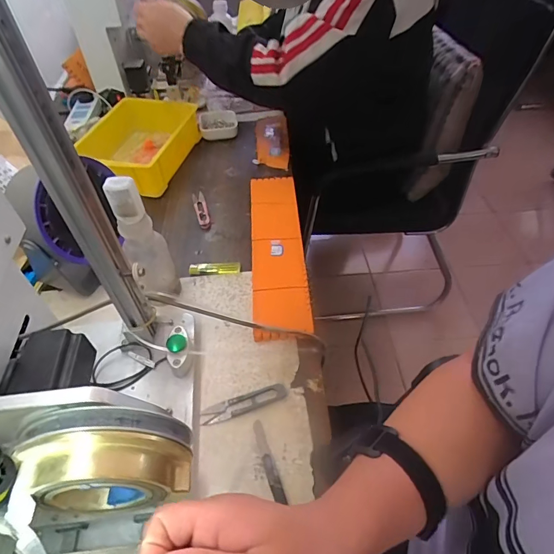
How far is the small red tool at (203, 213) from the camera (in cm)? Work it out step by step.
Edge pixels: (198, 191), (208, 229)
True span parallel to the image plane ≈ 6.9 cm
Apparent span = √((208 − 198)² + (229 − 191)²) = 39 px
Focal length ≈ 390 px
Distance = focal length × true span / apparent span = 390 × 6.9 / 39 = 69.0 cm
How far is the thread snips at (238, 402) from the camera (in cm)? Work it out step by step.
Edge pixels: (202, 421), (288, 390)
True span parallel to the image plane ≈ 10.8 cm
Apparent span = √((288 − 202)² + (421 − 390)²) = 91 px
Distance = focal length × true span / apparent span = 390 × 10.8 / 91 = 46.3 cm
